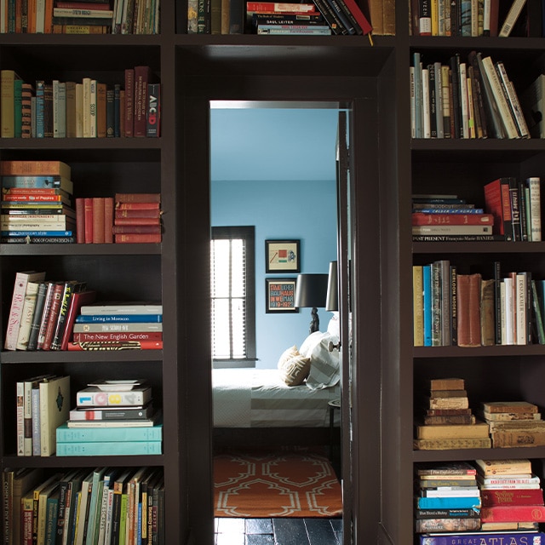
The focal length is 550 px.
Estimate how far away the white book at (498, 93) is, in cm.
196.0
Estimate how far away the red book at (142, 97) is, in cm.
191.8
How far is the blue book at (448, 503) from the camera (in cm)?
197.8
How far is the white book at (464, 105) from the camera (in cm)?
196.2
